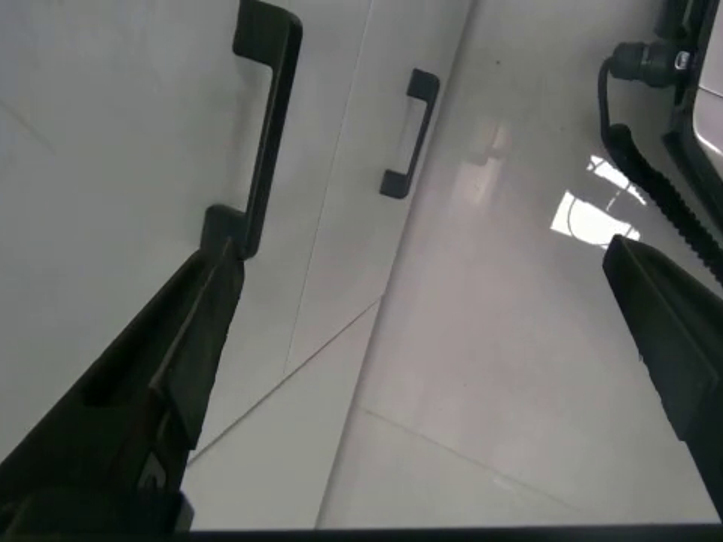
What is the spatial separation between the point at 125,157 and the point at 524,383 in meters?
0.574

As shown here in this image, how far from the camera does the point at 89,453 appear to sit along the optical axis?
0.069 metres

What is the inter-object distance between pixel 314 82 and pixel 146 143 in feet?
0.384

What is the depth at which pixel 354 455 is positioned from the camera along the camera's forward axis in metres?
0.753

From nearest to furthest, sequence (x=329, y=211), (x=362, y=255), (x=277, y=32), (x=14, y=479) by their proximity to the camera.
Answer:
(x=14, y=479), (x=277, y=32), (x=329, y=211), (x=362, y=255)

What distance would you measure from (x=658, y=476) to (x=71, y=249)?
69.6 cm

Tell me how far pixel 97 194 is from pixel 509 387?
57.7 centimetres

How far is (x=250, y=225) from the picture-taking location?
22.8 centimetres

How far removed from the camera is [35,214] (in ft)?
0.516

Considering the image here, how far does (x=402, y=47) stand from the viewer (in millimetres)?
366

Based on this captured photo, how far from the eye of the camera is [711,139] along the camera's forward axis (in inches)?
11.78

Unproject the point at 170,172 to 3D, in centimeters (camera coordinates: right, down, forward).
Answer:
(-7.7, -4.0, 20.2)

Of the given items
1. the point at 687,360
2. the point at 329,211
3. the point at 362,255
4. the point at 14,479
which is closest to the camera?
the point at 14,479

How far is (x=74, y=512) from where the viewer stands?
6.2cm

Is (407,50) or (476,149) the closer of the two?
(407,50)

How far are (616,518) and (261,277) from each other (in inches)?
24.65

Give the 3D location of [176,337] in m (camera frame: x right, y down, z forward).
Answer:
(-0.034, 0.012, 0.092)

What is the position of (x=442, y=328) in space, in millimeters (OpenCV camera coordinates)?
(108, 78, 659)

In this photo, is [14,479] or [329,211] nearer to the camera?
[14,479]

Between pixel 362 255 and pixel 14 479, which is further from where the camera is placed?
pixel 362 255

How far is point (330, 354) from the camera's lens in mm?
466

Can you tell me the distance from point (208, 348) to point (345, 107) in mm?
244

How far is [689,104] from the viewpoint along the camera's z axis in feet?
0.993
